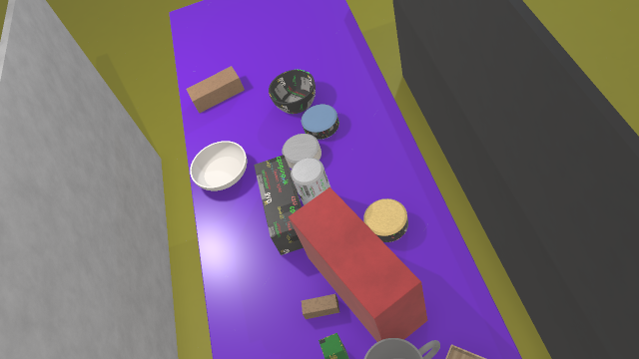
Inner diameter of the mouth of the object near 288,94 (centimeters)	10.7 centimeters
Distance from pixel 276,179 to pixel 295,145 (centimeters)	13.0 centimeters
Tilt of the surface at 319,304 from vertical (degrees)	89°
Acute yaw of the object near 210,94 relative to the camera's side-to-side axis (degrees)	26°
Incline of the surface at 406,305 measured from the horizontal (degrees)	90°
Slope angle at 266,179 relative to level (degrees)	0°
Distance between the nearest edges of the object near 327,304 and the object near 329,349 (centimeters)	6.8 centimeters
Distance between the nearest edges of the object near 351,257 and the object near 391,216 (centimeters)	2.9 centimeters
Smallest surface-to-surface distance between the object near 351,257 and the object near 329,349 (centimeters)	5.1 centimeters
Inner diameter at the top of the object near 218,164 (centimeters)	12.7 centimeters
